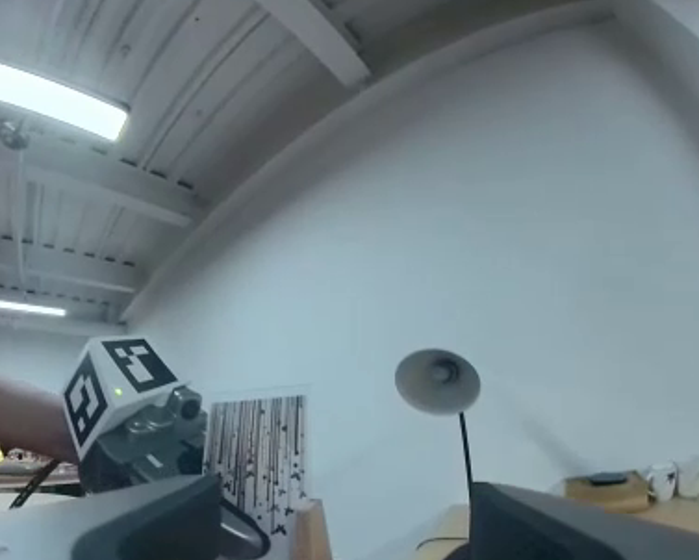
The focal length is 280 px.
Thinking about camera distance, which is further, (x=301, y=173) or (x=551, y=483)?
(x=301, y=173)

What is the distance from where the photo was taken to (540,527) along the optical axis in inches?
1.59

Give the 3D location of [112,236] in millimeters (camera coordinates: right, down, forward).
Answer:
(-2494, -592, 2514)

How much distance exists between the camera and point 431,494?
76.9 centimetres

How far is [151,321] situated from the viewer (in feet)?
8.968

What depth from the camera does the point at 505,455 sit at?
69.3cm

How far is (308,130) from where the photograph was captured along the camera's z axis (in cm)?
154.0

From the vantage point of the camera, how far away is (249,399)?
0.194 m

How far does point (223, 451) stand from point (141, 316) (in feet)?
12.390

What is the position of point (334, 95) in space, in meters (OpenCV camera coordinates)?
(-0.074, -1.032, 1.500)

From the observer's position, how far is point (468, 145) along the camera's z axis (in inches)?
42.33

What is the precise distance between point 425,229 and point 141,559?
1137 millimetres

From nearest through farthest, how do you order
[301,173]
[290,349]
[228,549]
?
1. [228,549]
2. [290,349]
3. [301,173]

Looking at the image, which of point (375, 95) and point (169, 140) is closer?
point (375, 95)

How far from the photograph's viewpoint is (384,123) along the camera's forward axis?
53.82 inches

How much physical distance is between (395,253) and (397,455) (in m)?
0.780

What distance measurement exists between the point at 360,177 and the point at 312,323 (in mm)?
731
